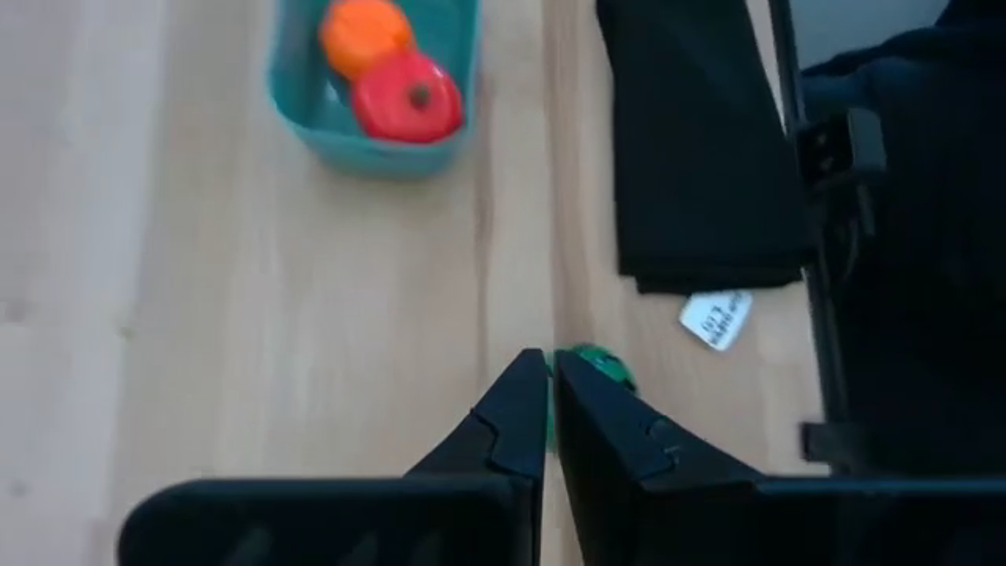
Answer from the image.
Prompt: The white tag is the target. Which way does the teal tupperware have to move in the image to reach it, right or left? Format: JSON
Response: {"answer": "right"}

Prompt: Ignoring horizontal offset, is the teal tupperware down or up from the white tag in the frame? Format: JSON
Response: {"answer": "up"}

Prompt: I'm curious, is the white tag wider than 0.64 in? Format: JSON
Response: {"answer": true}

